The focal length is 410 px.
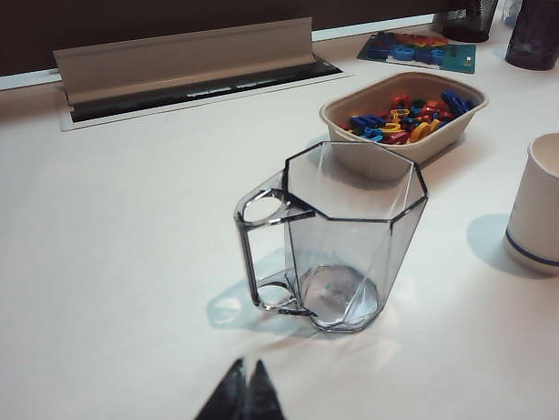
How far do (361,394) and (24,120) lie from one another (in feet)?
1.591

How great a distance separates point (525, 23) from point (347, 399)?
0.628 meters

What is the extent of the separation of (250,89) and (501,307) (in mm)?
417

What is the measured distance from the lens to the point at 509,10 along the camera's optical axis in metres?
0.824

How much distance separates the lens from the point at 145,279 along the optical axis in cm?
30.5

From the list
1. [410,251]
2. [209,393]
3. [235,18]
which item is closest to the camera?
[209,393]

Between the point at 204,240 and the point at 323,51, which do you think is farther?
the point at 323,51

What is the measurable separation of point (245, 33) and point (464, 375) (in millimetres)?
532

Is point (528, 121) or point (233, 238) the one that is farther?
point (528, 121)

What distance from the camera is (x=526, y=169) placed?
28.7 cm

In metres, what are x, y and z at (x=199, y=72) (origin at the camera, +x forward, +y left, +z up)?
(0.610, 0.116, 0.201)

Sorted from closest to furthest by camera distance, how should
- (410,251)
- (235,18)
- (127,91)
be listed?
(410,251) → (127,91) → (235,18)

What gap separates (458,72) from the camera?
619 mm

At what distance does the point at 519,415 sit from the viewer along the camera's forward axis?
227 mm

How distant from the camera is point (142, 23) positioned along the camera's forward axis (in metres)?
0.581

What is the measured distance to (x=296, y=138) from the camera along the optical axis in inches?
18.39

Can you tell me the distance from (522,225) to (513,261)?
0.110ft

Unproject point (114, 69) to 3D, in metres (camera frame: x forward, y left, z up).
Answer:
(0.560, 0.220, 0.187)

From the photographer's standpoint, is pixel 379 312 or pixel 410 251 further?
pixel 410 251

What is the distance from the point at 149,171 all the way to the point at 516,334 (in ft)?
1.118

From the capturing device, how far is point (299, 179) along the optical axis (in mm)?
246

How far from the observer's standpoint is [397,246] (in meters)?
0.222

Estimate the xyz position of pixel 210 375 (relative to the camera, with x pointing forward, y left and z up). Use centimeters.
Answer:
(24.7, 4.1, -9.9)
